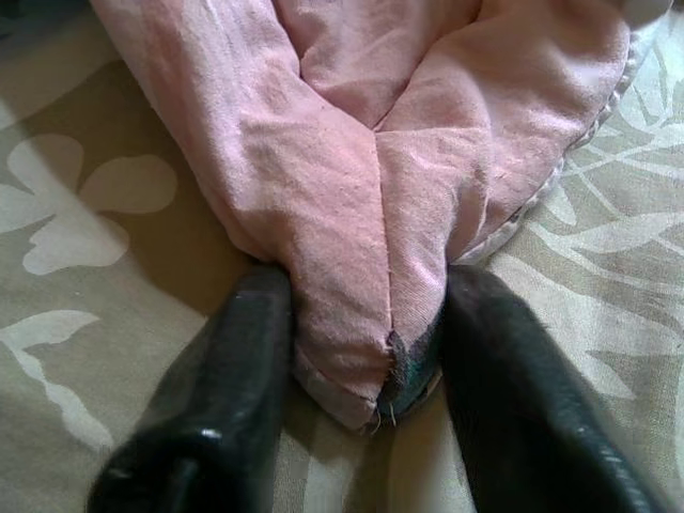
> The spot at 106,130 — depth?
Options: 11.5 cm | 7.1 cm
11.5 cm
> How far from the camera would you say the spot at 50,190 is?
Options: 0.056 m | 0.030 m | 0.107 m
0.107 m
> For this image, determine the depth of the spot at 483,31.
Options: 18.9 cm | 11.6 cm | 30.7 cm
11.6 cm
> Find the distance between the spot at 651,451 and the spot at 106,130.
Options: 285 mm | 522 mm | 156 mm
156 mm
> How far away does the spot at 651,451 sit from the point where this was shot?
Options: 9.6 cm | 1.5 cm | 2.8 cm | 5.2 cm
9.6 cm
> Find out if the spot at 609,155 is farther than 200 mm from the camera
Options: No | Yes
No
